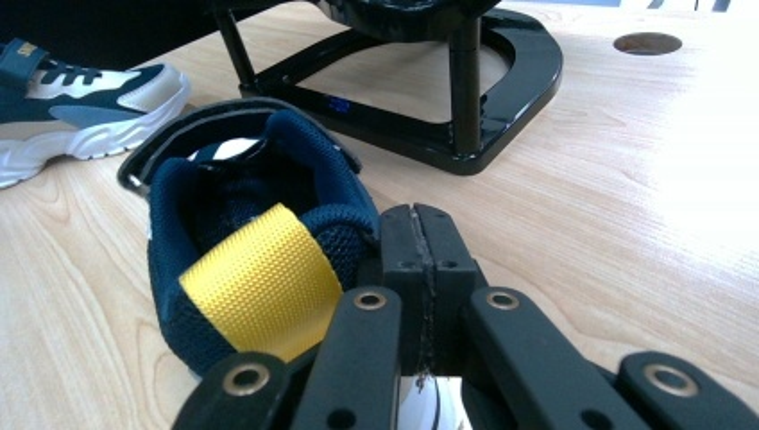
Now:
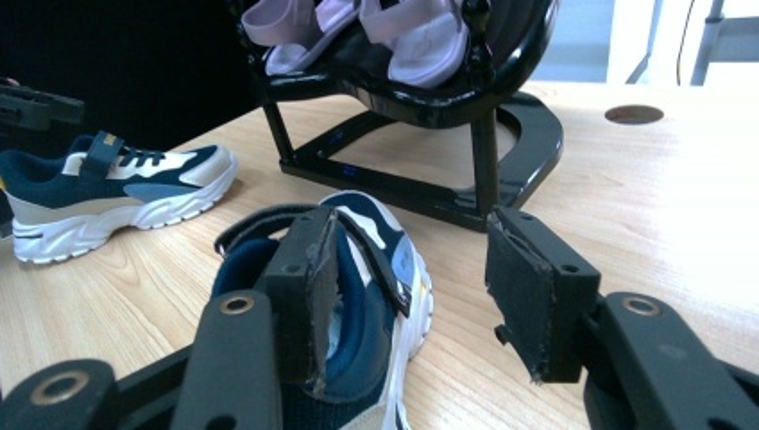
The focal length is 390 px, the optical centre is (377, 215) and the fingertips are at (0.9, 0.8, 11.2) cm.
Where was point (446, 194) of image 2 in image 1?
[421, 129]
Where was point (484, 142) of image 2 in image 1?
[462, 63]
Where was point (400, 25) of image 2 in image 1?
out of view
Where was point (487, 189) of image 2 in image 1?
[465, 122]
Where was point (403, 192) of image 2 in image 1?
[374, 125]
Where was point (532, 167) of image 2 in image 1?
[522, 100]
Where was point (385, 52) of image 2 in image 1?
out of view
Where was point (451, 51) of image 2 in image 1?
out of view
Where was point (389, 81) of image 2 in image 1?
out of view
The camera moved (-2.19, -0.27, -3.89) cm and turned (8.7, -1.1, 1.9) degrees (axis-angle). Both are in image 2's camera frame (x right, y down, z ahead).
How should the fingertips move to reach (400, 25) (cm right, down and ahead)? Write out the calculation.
Same point in image 1: out of view, so can't triangulate
Depth by eye ≈ 22.9 cm
Right of the camera = (x - centre x) × depth / focal length = (400 - 377) × 22.9 / 390 = 1.4 cm
Down from the camera = (y - centre y) × depth / focal length = (25 - 215) × 22.9 / 390 = -11.2 cm
From the fingertips = (right, down, depth) - fingertips = (1.4, -11.2, 22.9) - (0.9, 0.8, 11.2) = (0.5, -12.0, 11.7) cm
Would the fingertips close on that exact spot? no
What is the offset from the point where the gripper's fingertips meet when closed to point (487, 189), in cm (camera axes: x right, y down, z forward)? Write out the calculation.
Same point in image 1: (465, 122)
Lens distortion: small
Corrected for the turn = (465, 122) rotated by (-8.7, 1.1, -1.9) degrees = (469, 180)
Parallax in x = 469 - 487 = -18 px
Pixels from centre = 469 - 377 = 92 px
Depth = (focal length × move right - pixels from centre × move ahead) / parallax = (390 × (-2.19) - 92 × (-3.89)) / (-18) = (-854.1 - (-357.88)) / (-18) = -496.22 / (-18) = 27.6 cm
Right of the camera = (x - centre x) × depth / focal length = (487 - 377) × 27.6 / 390 = 7.8 cm
Down from the camera = (y - centre y) × depth / focal length = (189 - 215) × 27.6 / 390 = -1.8 cm
From the fingertips = (right, down, depth) - fingertips = (7.8, -1.8, 27.6) - (0.9, 0.8, 11.2) = (6.9, -2.6, 16.4) cm
Would the fingertips close on that exact spot? no
